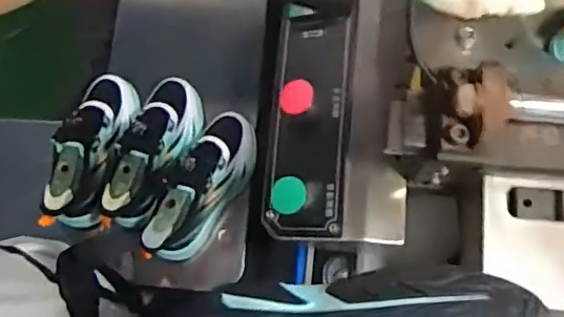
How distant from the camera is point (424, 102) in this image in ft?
1.720

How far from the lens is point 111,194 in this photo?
0.770m

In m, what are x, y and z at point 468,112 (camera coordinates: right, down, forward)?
(0.146, -0.036, 0.458)

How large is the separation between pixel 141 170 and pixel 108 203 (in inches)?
2.31

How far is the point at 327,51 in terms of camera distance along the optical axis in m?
0.688

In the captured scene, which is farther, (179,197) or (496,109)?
(179,197)

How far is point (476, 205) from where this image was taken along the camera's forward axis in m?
0.586

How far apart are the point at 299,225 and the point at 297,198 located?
32 millimetres

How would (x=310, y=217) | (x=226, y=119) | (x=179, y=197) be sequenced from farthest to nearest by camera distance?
(x=226, y=119), (x=179, y=197), (x=310, y=217)

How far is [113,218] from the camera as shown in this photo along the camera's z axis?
81.4 centimetres

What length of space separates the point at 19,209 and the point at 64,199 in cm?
9.5

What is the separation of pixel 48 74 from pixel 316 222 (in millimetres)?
871

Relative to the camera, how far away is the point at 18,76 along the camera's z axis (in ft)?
4.140

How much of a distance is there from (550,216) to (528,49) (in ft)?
0.505

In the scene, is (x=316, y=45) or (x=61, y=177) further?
(x=61, y=177)

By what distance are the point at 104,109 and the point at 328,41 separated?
349 millimetres

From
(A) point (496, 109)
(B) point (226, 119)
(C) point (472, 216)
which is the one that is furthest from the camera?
(B) point (226, 119)

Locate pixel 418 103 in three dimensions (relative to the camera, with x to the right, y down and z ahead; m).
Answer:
(0.122, -0.049, 0.524)

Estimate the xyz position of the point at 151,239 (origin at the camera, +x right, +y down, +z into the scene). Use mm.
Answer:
(-165, 103, 756)

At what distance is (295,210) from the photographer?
62.5 centimetres

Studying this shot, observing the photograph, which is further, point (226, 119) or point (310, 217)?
point (226, 119)

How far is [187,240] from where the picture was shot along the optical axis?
803 mm

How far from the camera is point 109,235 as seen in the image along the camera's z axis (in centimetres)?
88.8
